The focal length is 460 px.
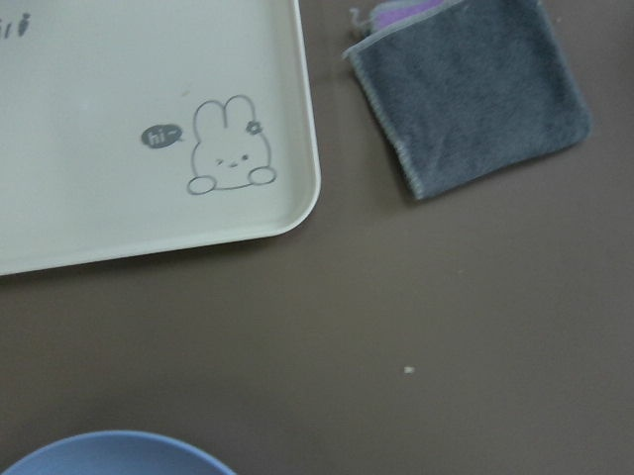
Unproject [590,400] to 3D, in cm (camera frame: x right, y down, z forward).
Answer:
(17.1, 10.3, 28.6)

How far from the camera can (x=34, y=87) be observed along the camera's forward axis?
1.045ft

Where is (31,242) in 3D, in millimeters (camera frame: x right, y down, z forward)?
(-194, 5, 309)

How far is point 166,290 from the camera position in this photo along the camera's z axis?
0.995 feet

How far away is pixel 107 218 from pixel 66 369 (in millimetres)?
104

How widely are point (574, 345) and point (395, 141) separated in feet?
0.56

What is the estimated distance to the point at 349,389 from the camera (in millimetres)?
293

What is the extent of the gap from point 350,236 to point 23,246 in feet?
0.72

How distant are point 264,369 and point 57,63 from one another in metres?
0.26

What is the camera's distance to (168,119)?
312mm

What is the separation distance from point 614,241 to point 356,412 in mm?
199

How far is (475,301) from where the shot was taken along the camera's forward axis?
0.965ft

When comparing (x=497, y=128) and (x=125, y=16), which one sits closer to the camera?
(x=497, y=128)

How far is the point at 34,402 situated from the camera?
0.990 ft

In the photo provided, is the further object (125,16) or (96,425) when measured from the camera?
(125,16)

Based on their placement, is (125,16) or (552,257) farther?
(125,16)

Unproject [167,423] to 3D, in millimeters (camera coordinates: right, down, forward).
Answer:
(-97, 121, 296)

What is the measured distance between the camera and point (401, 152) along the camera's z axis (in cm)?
29.2

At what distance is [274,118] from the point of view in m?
0.31

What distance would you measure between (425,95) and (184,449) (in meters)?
0.26

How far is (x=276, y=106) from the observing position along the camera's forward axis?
1.010 feet
